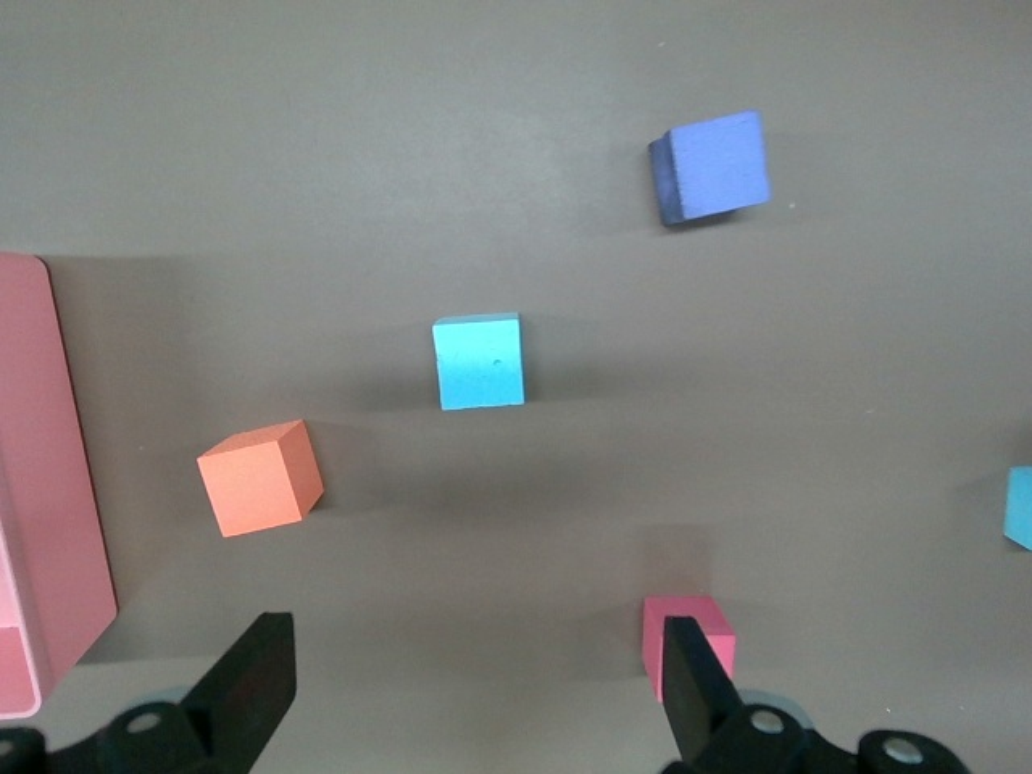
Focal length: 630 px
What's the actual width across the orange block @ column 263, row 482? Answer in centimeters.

7.9 centimeters

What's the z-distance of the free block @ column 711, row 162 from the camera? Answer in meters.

0.402 meters

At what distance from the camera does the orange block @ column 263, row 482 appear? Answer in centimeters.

44.1 centimeters

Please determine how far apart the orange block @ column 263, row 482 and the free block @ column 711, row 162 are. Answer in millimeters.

375 millimeters

